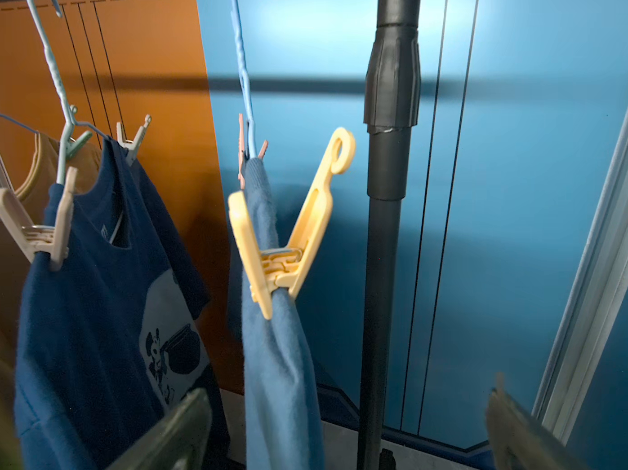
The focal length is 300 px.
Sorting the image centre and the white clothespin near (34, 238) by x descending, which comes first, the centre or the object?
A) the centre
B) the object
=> A
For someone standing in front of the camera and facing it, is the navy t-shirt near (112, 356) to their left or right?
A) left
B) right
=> B
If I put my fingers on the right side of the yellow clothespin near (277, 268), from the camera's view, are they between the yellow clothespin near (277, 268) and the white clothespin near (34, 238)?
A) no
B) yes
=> A
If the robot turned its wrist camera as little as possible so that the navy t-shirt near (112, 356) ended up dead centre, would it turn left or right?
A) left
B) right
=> A
